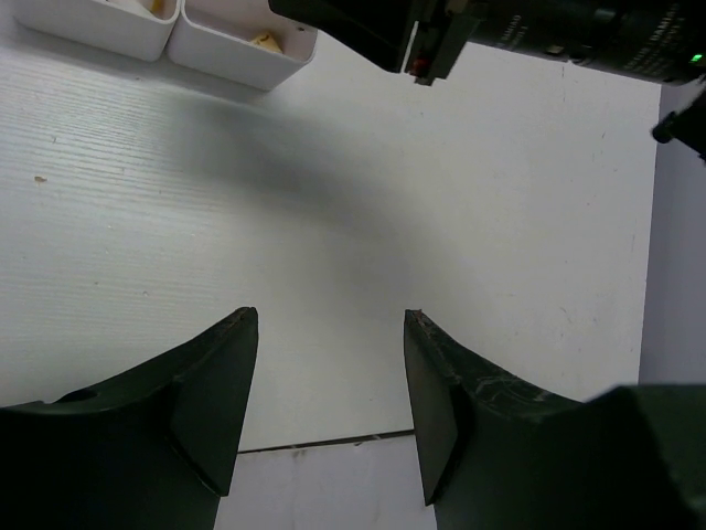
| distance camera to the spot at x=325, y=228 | 0.410 m |
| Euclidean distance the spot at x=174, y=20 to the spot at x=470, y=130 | 0.342 m |
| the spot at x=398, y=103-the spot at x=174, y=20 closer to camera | The spot at x=174, y=20 |
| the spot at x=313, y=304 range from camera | 0.407 m |
